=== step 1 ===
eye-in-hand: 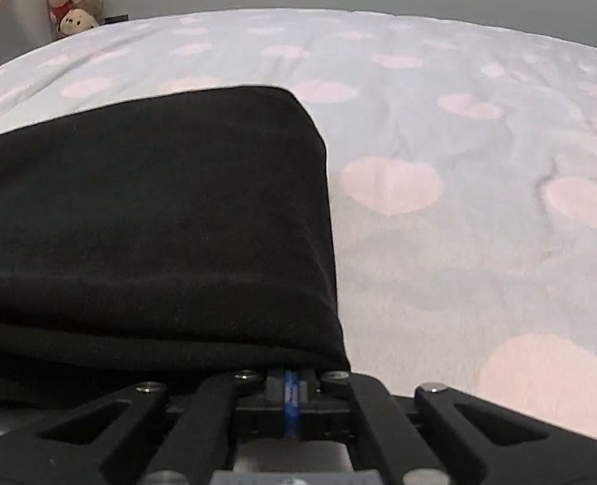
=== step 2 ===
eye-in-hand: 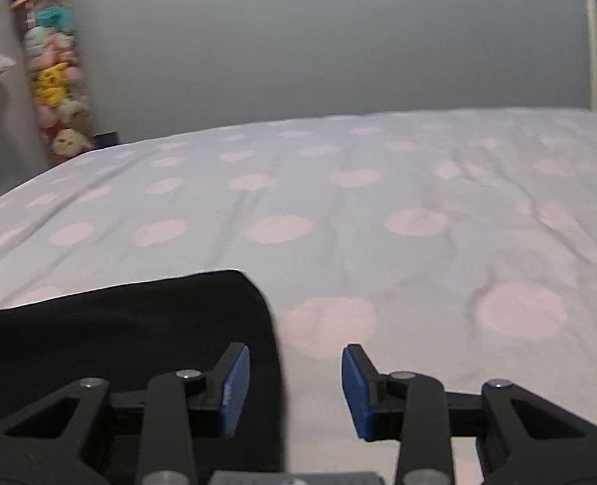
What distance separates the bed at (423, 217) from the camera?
46.1 centimeters
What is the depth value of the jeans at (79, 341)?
30.1 centimeters
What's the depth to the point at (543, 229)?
40.4 centimeters
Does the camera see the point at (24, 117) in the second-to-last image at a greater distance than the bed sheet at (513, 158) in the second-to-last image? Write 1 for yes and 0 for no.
1
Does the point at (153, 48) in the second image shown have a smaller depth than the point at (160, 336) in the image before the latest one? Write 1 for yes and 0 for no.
0
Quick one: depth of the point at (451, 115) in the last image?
94.7 centimeters
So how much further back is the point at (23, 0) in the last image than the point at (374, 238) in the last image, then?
112.0 centimeters
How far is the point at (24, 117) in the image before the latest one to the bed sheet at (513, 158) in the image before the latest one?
49.3 centimeters
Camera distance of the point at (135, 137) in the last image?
202.8 centimeters
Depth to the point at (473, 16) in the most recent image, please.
153.7 centimeters
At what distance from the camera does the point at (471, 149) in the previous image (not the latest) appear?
32.3 centimeters
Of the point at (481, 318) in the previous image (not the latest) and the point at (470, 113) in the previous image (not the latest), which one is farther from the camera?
The point at (470, 113) in the previous image (not the latest)
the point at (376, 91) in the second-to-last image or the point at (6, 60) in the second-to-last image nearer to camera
The point at (376, 91) in the second-to-last image
